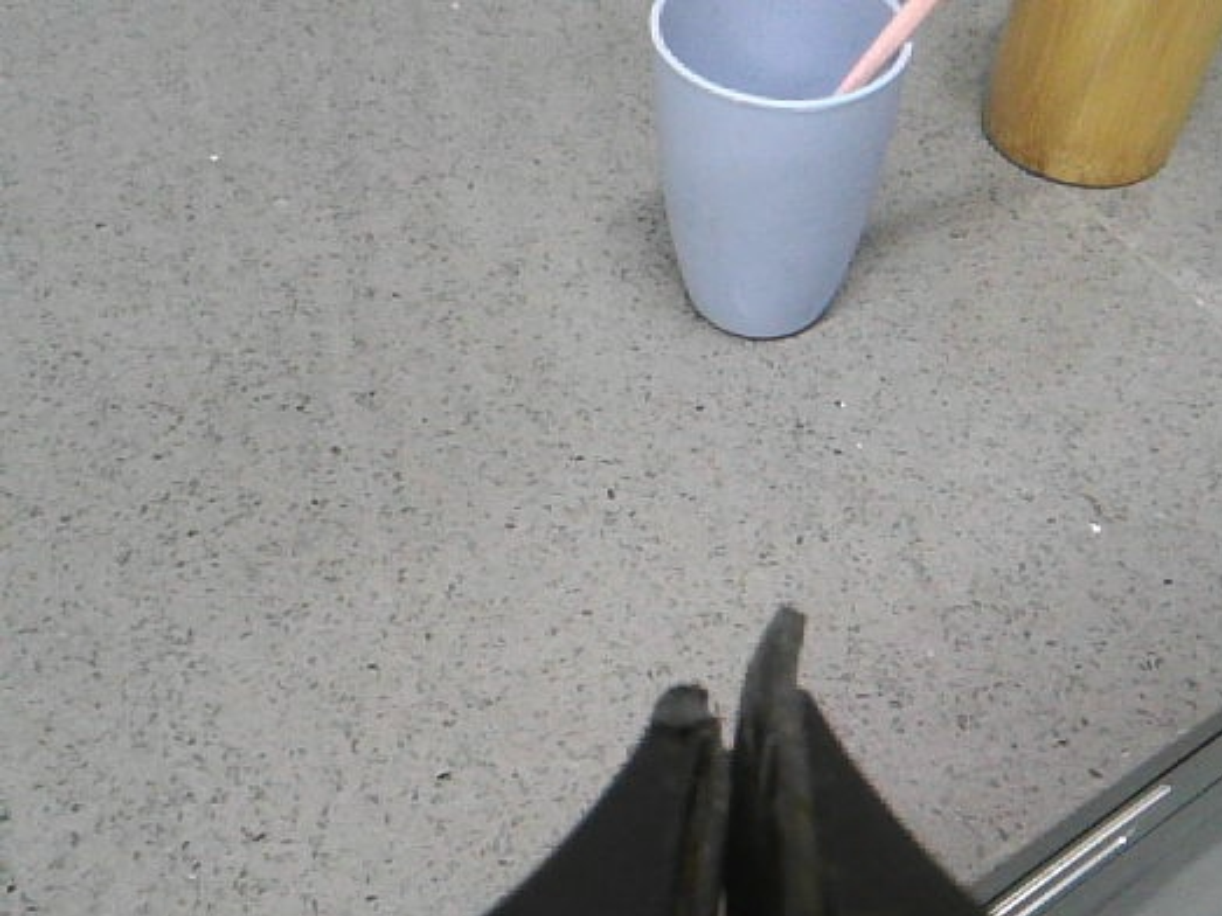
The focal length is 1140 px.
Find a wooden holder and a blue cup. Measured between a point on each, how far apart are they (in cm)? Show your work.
Wooden holder: at (1099, 80), depth ≈ 43.3 cm
Blue cup: at (772, 162), depth ≈ 33.3 cm
Gap across the image ≈ 13.8 cm
Depth gap = 43.3 − 33.3 = 10.0 cm
Distance = √(gap across the image² + depth gap²) = √(13.8² + 10.0²) = 17.0 cm
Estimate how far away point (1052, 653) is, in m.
0.340
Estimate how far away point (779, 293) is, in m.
0.386
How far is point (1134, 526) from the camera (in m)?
0.370
